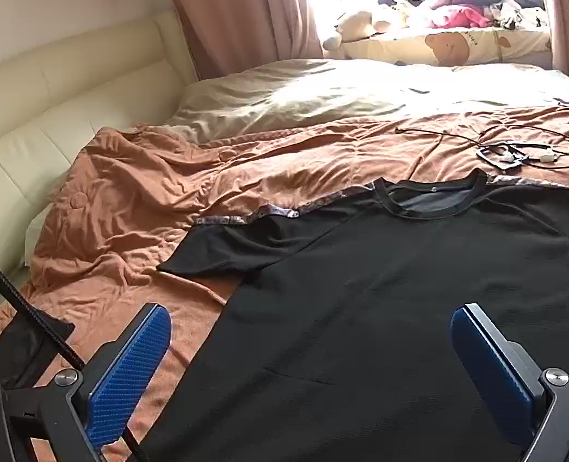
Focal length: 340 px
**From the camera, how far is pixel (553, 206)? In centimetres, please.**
about 42.7 centimetres

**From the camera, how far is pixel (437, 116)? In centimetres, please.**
about 81.7 centimetres

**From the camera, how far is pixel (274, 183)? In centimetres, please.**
about 74.2 centimetres

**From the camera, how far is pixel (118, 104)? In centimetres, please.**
about 127.9 centimetres

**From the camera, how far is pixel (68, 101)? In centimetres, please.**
about 106.6 centimetres

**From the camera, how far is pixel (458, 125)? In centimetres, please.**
about 74.5 centimetres

